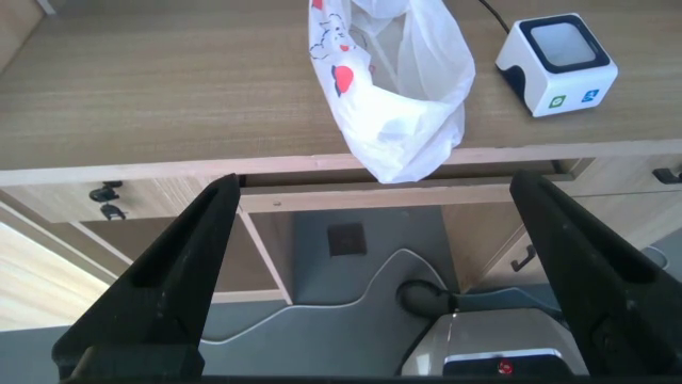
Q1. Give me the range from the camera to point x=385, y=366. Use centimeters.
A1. 93.3cm

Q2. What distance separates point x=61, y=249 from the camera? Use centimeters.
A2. 60.0cm

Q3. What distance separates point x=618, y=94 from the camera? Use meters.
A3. 0.471m

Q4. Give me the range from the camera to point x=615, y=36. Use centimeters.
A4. 54.2cm

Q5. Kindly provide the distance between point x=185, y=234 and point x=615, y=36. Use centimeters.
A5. 69.9cm

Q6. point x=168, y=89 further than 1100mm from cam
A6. no

